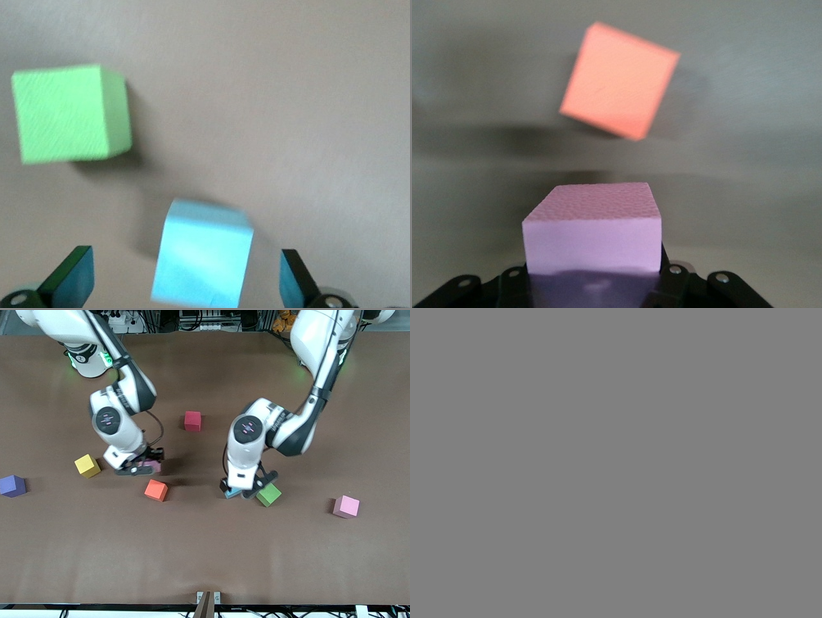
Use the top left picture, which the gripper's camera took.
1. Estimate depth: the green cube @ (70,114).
roughly 21.0 cm
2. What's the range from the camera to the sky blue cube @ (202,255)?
roughly 21.9 cm
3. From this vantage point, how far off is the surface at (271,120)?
roughly 27.0 cm
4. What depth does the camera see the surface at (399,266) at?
roughly 28.2 cm
